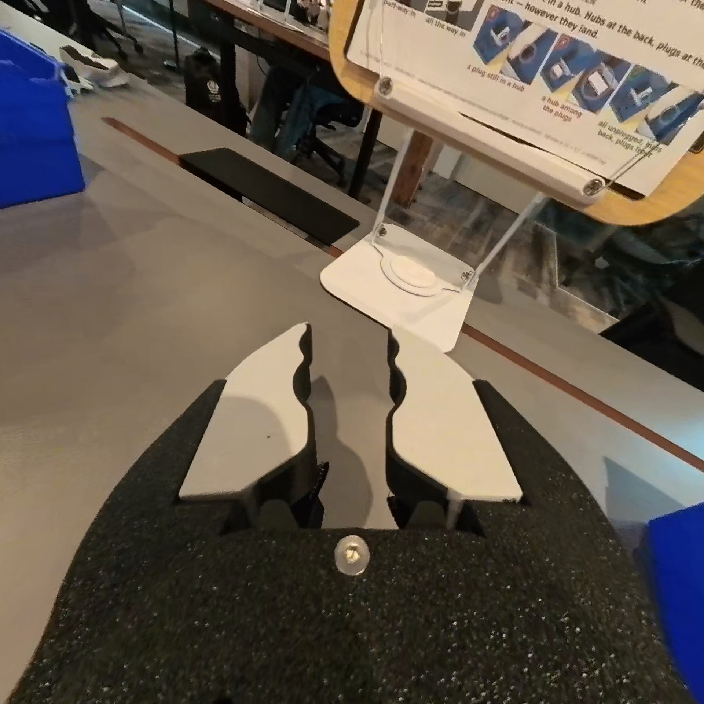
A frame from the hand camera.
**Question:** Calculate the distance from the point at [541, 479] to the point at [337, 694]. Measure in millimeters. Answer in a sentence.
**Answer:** It comes to 53 mm.

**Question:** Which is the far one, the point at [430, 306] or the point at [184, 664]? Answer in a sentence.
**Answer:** It would be the point at [430, 306].

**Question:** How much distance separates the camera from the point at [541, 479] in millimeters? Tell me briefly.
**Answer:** Approximately 64 mm.

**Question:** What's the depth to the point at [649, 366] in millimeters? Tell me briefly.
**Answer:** 428 mm or so.

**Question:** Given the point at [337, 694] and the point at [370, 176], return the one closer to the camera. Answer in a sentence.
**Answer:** It's the point at [337, 694].

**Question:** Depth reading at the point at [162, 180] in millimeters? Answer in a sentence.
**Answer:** The depth is 360 mm.

